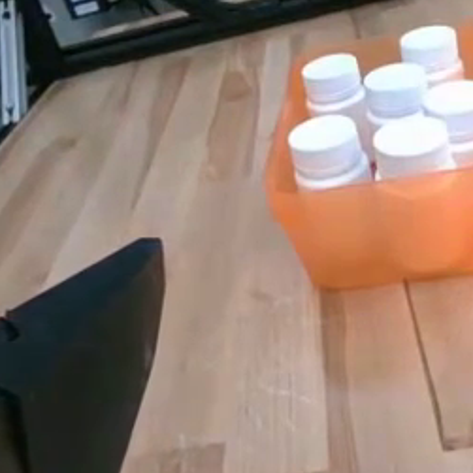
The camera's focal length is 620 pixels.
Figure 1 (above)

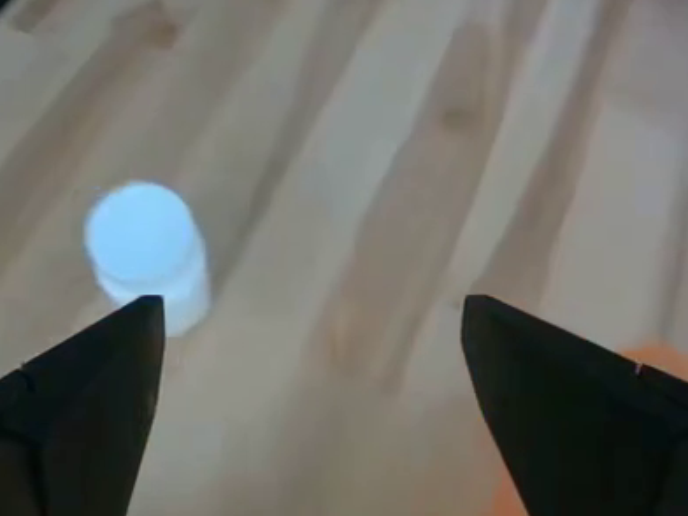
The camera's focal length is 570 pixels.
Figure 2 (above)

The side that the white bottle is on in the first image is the right.
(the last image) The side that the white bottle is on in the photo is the left.
